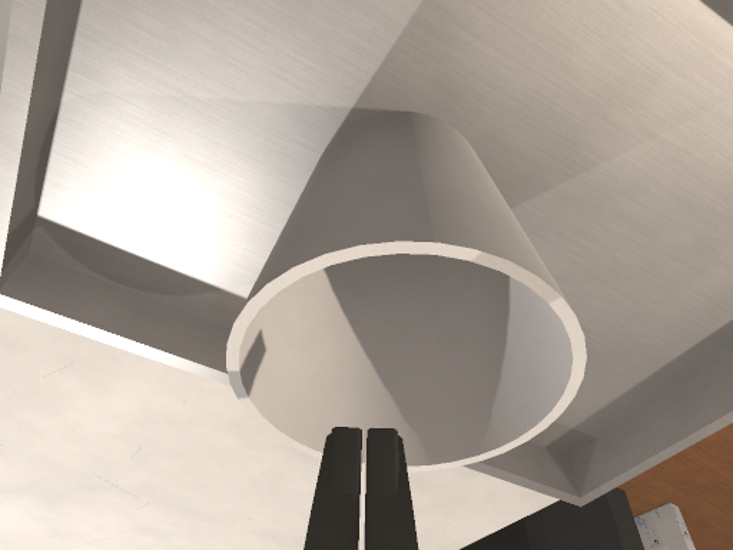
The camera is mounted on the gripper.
Tell which is farther away: point (672, 287) or the cup seen at (405, 314).
Answer:
Point (672, 287)
How far is the cup seen at (405, 314) located from the tray seen at (245, 108)?
Answer:
3 in
Between point (496, 396) and point (717, 523), which is nearer the lens?
Answer:
Point (496, 396)
Relative to the camera, is point (654, 320) nearer than the tray seen at (245, 108)? Return a boolean.
Answer:
False
Please tell me the depth of point (27, 530) as seen from the camera.
Answer:
16 in
Find the depth of point (139, 89).
Answer:
7 in
dist point (654, 320) to point (27, 530)?
Answer:
17 in
Measure how far point (717, 523) and point (672, 287) are from each other.
Answer:
80 in
